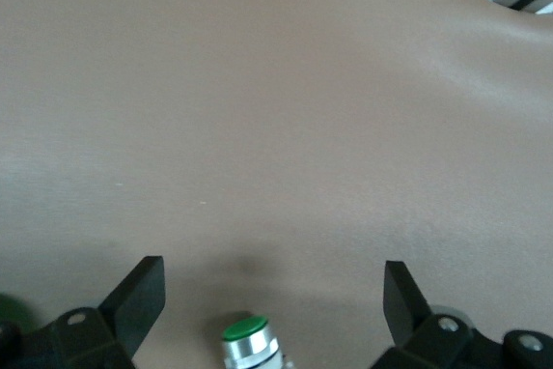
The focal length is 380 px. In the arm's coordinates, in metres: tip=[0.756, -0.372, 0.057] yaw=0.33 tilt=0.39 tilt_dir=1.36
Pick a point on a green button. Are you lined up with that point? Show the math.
Green button: at (242, 329)
Where the gripper would land: (260, 271)
Error right in the picture ≈ -0.011 m
Error up in the picture ≈ -0.027 m
Picture right, in the arm's axes = (cos(yaw), sin(yaw)) = (cos(0.33), sin(0.33)) = (0.946, 0.324)
Picture up, in the arm's axes = (-sin(yaw), cos(yaw)) = (-0.324, 0.946)
Move = error right × picture right + error up × picture up = -0.011 × (0.946, 0.324) + (-0.027) × (-0.324, 0.946) = (-0.002, -0.029) m
New position = tip + move = (0.756, -0.372) + (-0.002, -0.029) = (0.754, -0.401) m
Length of the move = √((-0.002)² + (-0.029)²) = 0.029 m
Lined up (within 0.02 m)? 0.029 ≥ 0.02, so no
